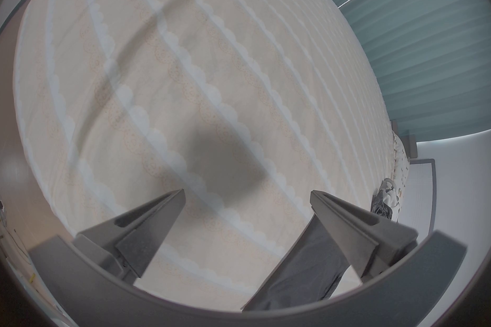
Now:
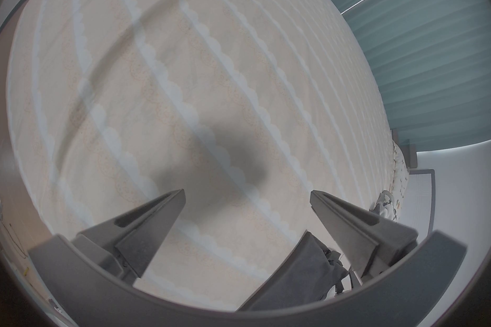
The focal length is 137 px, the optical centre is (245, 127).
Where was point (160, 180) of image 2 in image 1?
[187, 154]
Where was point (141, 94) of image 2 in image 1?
[168, 75]
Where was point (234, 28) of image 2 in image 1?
[245, 21]
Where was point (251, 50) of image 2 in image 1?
[261, 40]
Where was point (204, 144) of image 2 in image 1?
[227, 121]
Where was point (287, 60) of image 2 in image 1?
[292, 50]
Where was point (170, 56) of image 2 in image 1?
[192, 43]
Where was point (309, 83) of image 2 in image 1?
[312, 71]
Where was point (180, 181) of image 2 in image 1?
[207, 155]
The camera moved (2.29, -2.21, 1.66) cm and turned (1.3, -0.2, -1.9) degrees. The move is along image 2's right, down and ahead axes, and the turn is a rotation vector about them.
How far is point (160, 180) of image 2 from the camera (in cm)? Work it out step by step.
Same point in image 1: (187, 154)
Lens distortion: too large to triangulate
Depth ≈ 11.2 cm
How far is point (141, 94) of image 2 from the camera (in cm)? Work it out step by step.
Same point in image 1: (168, 75)
Lens distortion: too large to triangulate
Depth ≈ 11.4 cm
